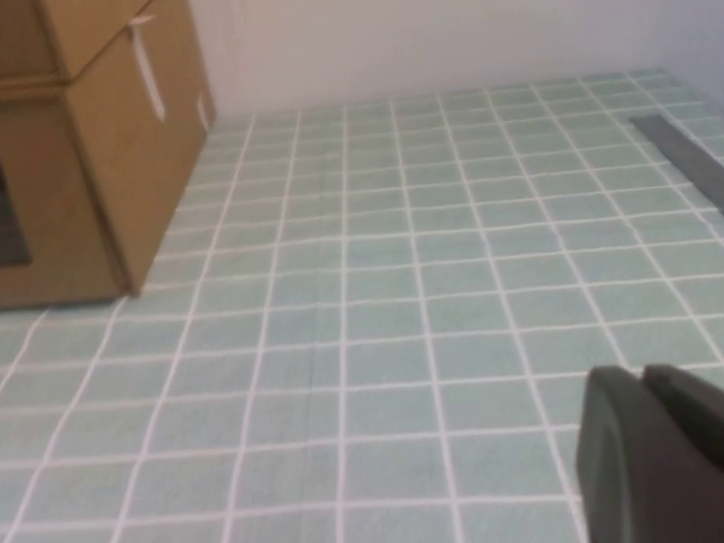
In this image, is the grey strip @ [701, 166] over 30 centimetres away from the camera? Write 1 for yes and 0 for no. 1
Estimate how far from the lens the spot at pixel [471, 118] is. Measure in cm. Roughly 63.7 centimetres.
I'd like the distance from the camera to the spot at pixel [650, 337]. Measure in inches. Looks like 14.1 inches.
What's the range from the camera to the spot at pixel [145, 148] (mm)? It's about 464 millimetres away.
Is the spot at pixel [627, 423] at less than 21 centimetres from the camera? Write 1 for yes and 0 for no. 1
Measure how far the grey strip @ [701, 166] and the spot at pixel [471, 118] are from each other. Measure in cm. It comes to 19.7 centimetres.
